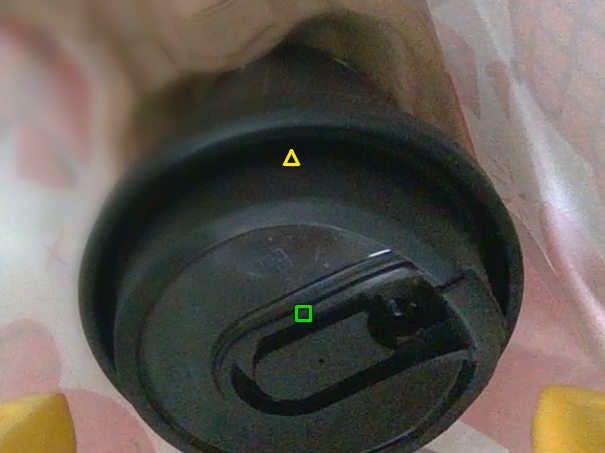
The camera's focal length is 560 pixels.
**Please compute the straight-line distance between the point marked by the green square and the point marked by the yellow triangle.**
2.6 centimeters.

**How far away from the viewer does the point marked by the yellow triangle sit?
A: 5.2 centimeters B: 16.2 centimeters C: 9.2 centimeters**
C: 9.2 centimeters

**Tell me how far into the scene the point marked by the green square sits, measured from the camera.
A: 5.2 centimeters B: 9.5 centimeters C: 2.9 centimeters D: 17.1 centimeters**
B: 9.5 centimeters

